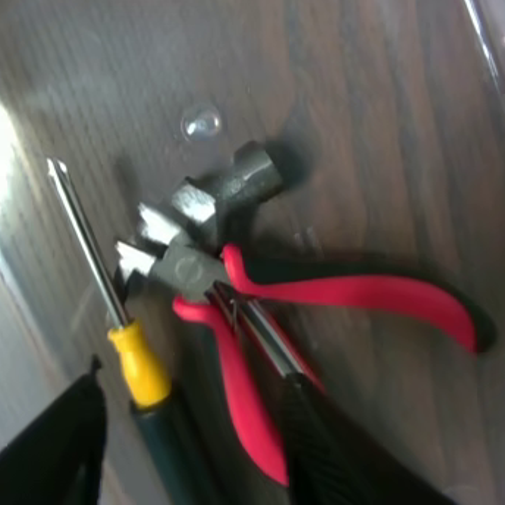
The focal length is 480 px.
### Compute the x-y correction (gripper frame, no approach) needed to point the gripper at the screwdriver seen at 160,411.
The gripper should go 1 cm left and 4 cm down.

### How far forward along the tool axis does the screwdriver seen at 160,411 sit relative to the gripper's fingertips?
4 cm in the pointing direction.

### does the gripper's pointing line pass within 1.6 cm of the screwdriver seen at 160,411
No

